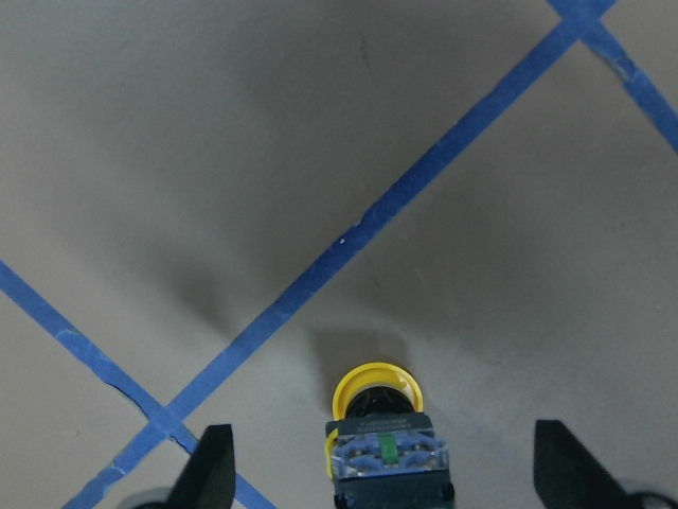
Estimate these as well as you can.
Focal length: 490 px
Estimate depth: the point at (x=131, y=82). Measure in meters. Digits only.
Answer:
0.192
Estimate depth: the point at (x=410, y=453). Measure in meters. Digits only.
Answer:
0.149
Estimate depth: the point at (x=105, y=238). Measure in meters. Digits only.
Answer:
0.201
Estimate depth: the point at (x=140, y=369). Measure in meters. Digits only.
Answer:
0.210
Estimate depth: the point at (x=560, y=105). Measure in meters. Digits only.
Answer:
0.197
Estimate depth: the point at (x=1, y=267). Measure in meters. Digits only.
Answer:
0.202
